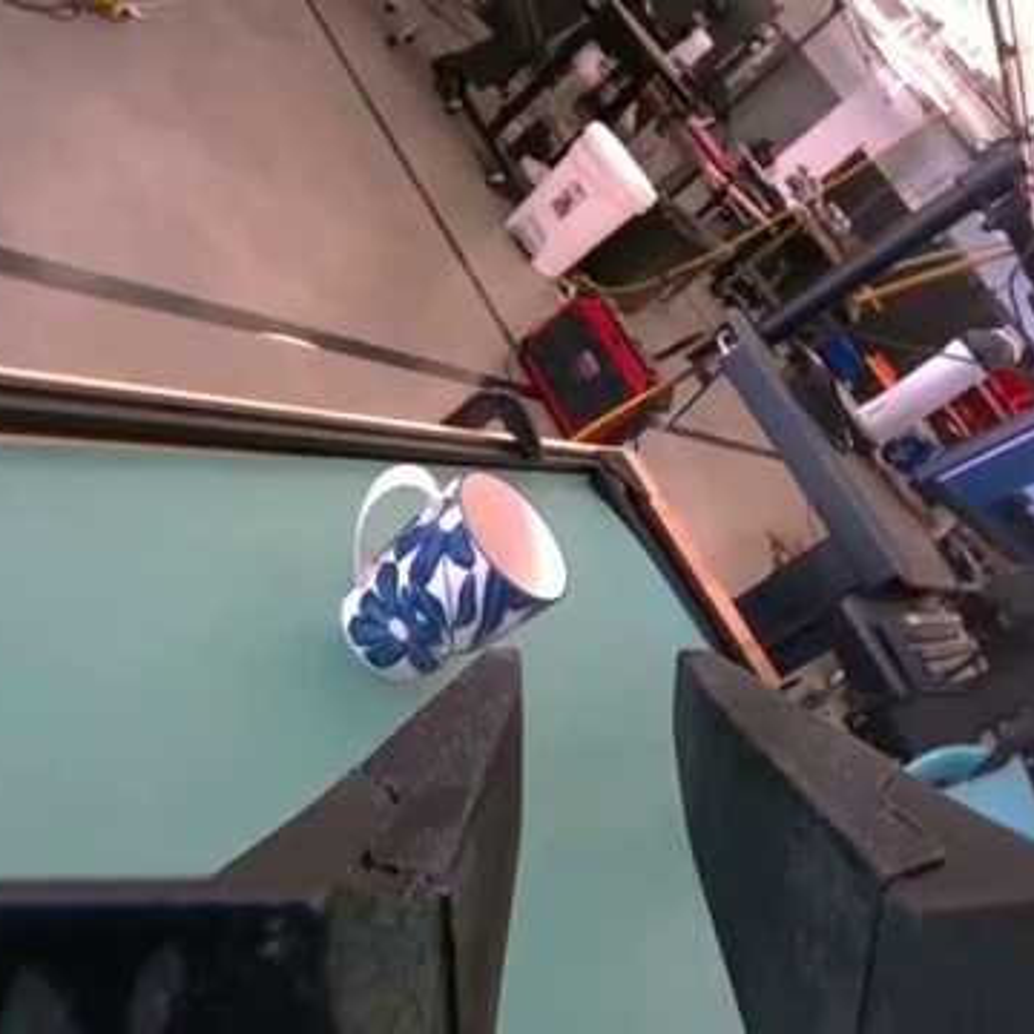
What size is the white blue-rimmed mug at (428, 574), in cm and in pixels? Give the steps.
True span ≈ 11.4 cm
Edges: (354, 568), (563, 587)
Span in the image = √((563 - 354)² + (587 - 568)²) = 210 px
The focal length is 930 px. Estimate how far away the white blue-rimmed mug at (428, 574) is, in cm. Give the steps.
Distance from the camera = focal length · true span / span in the image = 930 · 11.4 / 210 = 50.5 cm
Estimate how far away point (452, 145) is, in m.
4.34
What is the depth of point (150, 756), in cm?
38.3
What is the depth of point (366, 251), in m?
2.97
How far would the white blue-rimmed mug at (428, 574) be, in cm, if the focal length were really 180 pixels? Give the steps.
Distance from the camera = focal length · true span / span in the image = 180 · 11.4 / 210 = 9.8 cm
